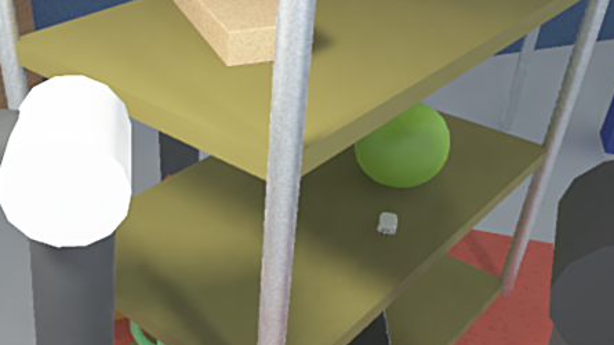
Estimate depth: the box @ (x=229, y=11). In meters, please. Around 0.451 metres.
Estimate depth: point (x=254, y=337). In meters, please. Around 0.477 metres.
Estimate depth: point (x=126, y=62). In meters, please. Around 0.429 metres.
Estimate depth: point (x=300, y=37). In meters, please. Around 0.296 metres.
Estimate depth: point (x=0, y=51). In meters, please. Around 0.448 metres.
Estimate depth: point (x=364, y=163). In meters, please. Around 0.642 metres.
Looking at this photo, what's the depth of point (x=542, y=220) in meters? 2.418 metres from the camera.
